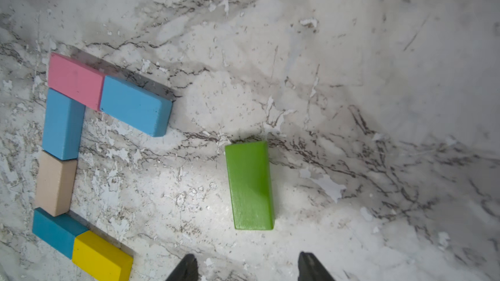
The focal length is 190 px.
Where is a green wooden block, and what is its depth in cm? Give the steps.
Position in the image: (250, 184)
Endpoints: (245, 142), (254, 230)
Apparent span = sqrt((254 - 245)**2 + (230 - 142)**2) = 88 px
Actual span ~ 6.0 cm
Depth = focal length * actual span / apparent span = 190 * 6.0 / 88 = 13.0 cm
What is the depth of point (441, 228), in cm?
12.5
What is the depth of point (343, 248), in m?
0.142
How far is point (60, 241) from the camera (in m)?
0.201
